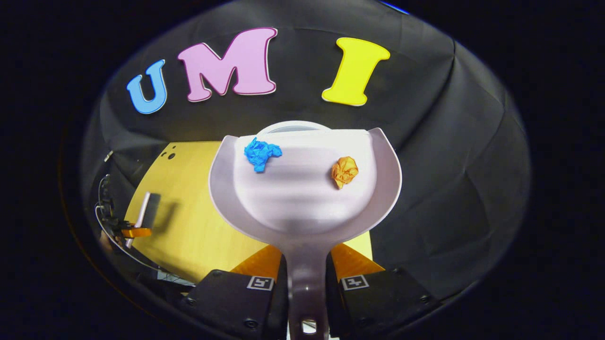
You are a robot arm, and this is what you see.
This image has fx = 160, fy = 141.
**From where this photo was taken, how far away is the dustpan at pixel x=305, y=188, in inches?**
Approximately 6.9in

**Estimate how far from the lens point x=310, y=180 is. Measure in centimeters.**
Approximately 17.8cm

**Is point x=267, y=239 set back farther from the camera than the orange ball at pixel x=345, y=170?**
No

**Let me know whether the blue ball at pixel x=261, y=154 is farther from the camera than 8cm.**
Yes

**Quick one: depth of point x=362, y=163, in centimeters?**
Approximately 17.8cm

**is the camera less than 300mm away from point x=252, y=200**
Yes

